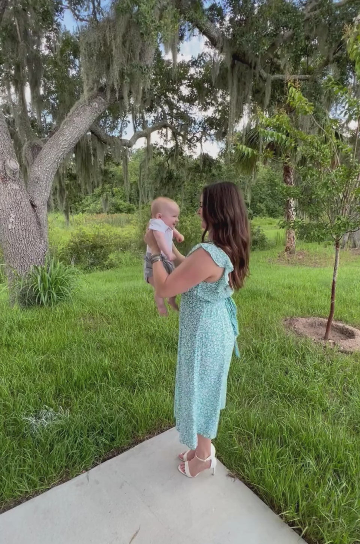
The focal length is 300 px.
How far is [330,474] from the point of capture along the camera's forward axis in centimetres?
145

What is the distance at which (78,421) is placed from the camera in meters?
1.81

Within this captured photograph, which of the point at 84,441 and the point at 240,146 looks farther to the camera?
the point at 240,146

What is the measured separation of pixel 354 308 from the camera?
373cm

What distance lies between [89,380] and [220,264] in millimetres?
1583

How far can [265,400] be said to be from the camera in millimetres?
2047

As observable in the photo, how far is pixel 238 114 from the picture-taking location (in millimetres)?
6426

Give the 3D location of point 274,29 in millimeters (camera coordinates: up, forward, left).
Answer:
(4044, 4984, -1571)

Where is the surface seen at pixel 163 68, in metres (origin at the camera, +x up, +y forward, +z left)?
(4.35, 6.39, 0.35)

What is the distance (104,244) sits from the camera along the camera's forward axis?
32.9 ft

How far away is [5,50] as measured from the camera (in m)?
5.07

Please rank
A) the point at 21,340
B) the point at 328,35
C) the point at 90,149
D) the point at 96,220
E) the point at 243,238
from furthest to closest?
the point at 96,220 > the point at 90,149 > the point at 328,35 > the point at 21,340 > the point at 243,238

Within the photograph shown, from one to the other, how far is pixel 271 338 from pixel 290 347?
209 millimetres

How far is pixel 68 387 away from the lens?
2.16 meters

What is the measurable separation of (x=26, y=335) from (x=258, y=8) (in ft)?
20.0

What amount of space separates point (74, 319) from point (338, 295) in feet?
11.7

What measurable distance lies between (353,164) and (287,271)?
13.5 feet

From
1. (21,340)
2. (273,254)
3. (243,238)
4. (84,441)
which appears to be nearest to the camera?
(243,238)

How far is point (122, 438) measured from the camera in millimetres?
1742

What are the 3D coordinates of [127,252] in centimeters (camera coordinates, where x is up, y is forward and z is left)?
(69, 1063, 187)

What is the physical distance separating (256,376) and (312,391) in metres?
0.41

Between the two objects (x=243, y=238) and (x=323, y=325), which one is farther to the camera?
(x=323, y=325)

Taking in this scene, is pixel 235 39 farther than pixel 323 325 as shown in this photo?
Yes
